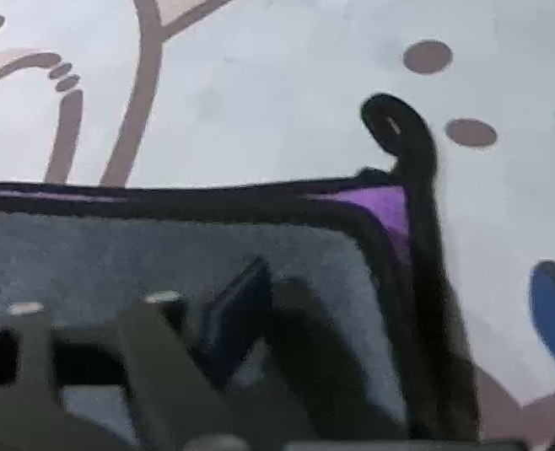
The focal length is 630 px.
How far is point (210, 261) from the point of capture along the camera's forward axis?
7.35 inches

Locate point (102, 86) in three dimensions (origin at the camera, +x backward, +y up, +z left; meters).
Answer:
(-0.272, 0.060, 0.081)

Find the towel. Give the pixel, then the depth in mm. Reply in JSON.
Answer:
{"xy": [90, 263], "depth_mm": 198}

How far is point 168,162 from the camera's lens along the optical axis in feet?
0.757

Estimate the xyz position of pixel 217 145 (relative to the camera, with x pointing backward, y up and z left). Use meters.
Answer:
(-0.231, 0.029, 0.023)

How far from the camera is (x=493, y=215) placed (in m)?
0.184

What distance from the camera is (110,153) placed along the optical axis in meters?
0.241

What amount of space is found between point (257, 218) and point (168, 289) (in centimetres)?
3.5

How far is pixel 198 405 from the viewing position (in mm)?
72

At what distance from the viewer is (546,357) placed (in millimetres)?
152

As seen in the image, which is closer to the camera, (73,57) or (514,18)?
(514,18)

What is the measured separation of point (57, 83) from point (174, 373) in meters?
0.239

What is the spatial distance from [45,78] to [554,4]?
24.1 cm

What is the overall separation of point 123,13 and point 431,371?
0.242 meters

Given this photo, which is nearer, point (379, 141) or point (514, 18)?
point (379, 141)

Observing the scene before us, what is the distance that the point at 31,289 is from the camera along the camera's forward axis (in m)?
0.197

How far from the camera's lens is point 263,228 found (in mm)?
189
